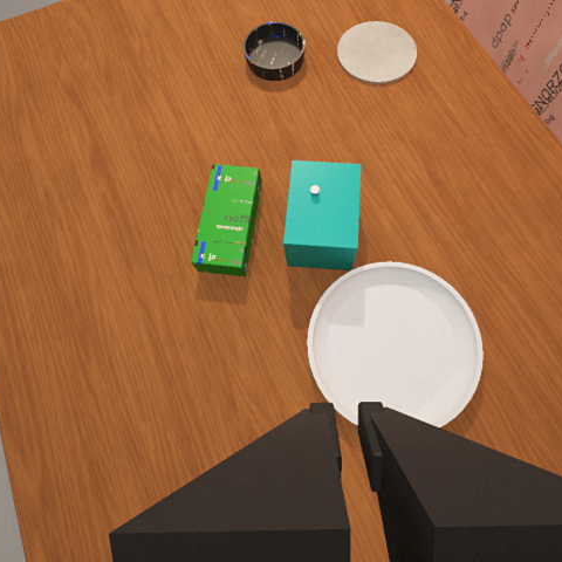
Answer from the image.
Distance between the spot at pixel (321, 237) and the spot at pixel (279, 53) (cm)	27 centimeters
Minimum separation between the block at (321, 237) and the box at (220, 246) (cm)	3 centimeters
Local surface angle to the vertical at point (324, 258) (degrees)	0°
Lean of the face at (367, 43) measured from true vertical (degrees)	90°
